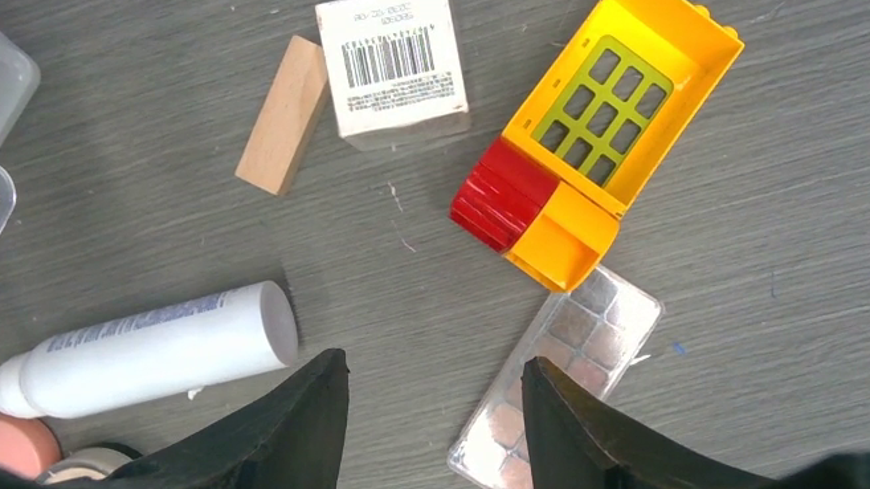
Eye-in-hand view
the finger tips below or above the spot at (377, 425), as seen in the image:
above
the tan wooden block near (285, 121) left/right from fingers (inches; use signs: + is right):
-2.9
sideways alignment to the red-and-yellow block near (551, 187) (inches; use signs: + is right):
1.8
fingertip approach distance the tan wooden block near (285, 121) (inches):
6.4
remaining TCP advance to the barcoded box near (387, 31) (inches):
6.3
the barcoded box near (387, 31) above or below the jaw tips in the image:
above
